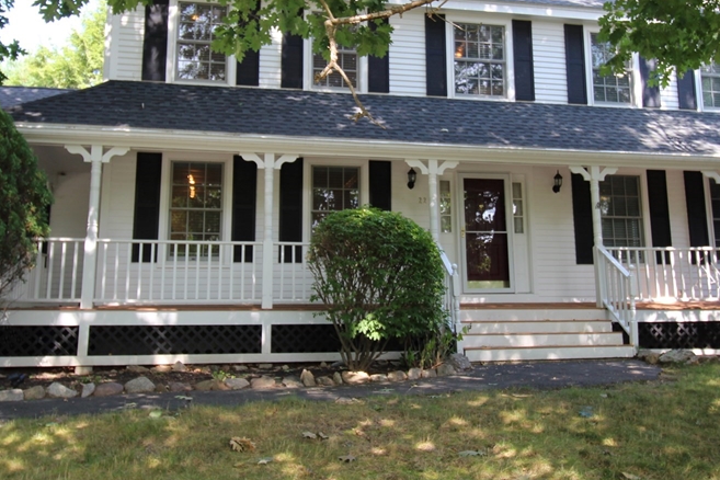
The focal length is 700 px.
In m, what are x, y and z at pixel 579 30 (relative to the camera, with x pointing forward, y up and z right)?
(12.50, 3.85, 4.02)

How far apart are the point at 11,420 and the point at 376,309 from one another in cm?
399

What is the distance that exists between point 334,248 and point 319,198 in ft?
8.93

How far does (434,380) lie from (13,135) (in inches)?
218

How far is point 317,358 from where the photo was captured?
31.2ft

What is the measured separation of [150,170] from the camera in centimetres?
1059

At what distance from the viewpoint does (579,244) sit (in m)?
11.6

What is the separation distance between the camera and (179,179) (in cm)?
1085

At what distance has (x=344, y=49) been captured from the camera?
11787mm

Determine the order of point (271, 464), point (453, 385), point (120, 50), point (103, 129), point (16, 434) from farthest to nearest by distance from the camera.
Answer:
point (120, 50) → point (103, 129) → point (453, 385) → point (16, 434) → point (271, 464)

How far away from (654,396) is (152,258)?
240 inches

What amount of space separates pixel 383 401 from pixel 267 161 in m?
4.41

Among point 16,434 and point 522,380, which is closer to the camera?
point 16,434

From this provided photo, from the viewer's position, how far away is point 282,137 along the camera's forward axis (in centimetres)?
968

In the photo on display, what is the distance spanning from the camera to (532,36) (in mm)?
12378

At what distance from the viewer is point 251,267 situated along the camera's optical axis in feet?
34.7

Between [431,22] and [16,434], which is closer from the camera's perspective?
[16,434]

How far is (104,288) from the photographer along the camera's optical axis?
31.5 ft

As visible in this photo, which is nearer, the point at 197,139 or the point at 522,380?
the point at 522,380

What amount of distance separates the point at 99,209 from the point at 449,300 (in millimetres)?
5307

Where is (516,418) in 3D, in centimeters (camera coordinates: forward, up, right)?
(578, -144, 127)

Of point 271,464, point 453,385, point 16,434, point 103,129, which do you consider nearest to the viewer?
point 271,464

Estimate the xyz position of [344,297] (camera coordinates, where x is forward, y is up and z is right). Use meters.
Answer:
(8.58, -0.69, -0.18)
